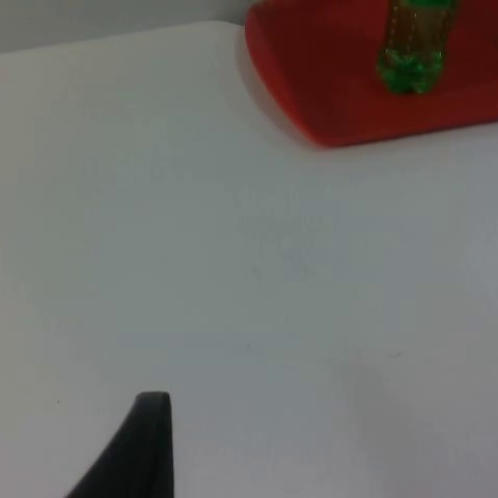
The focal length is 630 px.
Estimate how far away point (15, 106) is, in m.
0.666
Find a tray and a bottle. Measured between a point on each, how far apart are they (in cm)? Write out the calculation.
Tray: at (311, 47), depth: about 70.2 cm
Bottle: at (410, 59), depth: about 60.9 cm
Gap in the image plane: about 8.7 cm
Depth gap = 70.2 - 60.9 = 9.3 cm
Total distance = sqrt(gap in the image plane^2 + depth gap^2) = sqrt(8.7^2 + 9.3^2) = 12.7 cm
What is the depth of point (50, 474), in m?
0.412
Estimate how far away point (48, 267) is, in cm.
52.3
